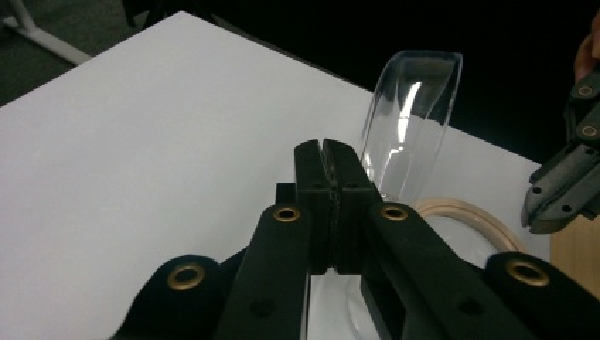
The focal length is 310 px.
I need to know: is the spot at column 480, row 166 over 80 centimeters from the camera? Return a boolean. False
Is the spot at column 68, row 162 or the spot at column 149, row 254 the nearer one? The spot at column 149, row 254.
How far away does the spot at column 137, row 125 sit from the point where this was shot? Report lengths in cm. 29.7 centimeters.
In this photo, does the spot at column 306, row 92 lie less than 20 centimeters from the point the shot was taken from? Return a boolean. False
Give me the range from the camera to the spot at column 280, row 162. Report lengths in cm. 29.7 centimeters.
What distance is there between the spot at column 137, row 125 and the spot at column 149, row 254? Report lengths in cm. 13.6 centimeters.
